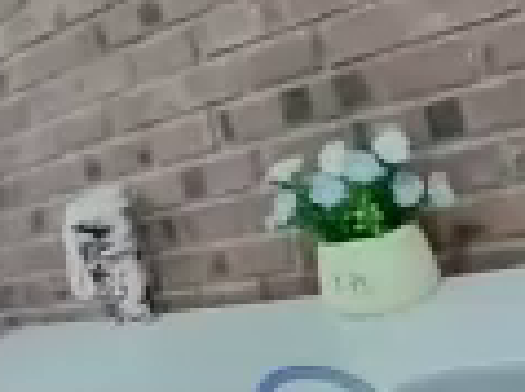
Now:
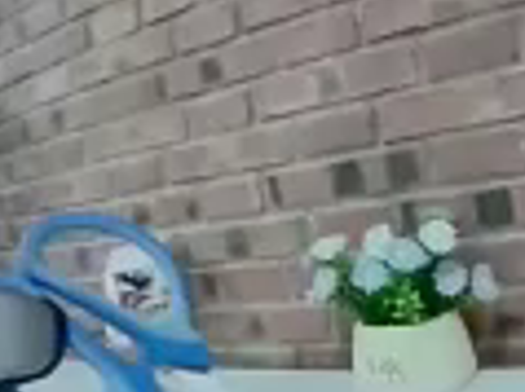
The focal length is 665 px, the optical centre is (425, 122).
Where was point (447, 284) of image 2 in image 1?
[405, 193]
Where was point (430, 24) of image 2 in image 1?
out of view
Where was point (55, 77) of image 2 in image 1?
out of view
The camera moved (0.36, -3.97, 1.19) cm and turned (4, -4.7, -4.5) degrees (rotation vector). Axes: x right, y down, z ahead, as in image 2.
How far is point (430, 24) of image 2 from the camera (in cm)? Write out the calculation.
Same point in image 1: out of view, so can't triangulate
Depth by eye ≈ 71.3 cm
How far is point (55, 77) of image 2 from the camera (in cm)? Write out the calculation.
Same point in image 1: out of view, so can't triangulate
Depth by eye ≈ 100.5 cm
